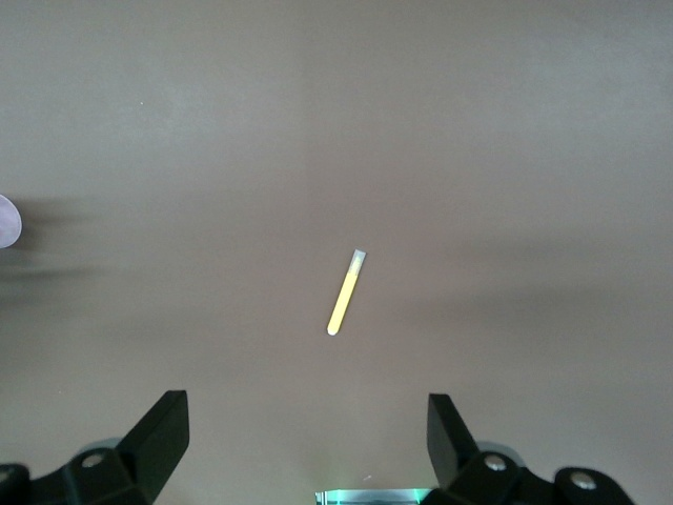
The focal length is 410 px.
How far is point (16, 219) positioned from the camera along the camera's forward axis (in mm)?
570

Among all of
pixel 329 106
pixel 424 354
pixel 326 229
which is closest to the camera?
pixel 329 106

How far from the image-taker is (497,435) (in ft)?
2.102

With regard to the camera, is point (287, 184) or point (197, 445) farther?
point (197, 445)

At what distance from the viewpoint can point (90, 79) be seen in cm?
53.7

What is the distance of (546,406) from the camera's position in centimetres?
62.8

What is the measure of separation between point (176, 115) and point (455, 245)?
1.389 ft

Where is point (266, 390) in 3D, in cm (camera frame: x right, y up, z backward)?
(-11.3, -21.3, -63.2)

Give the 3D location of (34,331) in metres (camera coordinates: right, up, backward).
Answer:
(-0.469, -0.119, -0.619)

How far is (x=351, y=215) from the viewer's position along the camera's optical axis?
569 mm

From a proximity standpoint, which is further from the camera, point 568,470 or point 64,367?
point 64,367

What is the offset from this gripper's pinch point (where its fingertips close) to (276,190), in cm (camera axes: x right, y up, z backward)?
(-7.7, 14.7, -40.1)

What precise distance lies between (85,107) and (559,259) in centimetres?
68.9

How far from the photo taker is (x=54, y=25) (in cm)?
52.3

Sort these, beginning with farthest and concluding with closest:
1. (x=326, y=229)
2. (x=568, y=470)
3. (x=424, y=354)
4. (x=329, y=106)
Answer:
(x=424, y=354) → (x=326, y=229) → (x=329, y=106) → (x=568, y=470)

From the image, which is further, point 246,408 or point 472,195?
point 246,408

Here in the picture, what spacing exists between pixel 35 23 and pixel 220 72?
0.802ft

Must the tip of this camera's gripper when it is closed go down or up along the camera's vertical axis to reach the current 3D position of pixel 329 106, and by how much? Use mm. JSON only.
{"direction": "up", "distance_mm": 255}

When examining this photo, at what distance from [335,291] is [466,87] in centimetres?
32.8

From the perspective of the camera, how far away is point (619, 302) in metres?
0.588

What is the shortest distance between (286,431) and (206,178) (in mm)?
410

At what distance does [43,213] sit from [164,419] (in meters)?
0.592

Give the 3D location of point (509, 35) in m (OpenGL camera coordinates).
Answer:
(0.217, 0.278, -0.513)

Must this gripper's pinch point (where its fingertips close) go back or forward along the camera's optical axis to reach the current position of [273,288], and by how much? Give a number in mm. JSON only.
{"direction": "forward", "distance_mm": 432}

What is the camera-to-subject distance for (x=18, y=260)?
23.41 inches

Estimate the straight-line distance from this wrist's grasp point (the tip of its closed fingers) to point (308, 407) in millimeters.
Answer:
508

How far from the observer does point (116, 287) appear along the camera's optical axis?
1.970ft
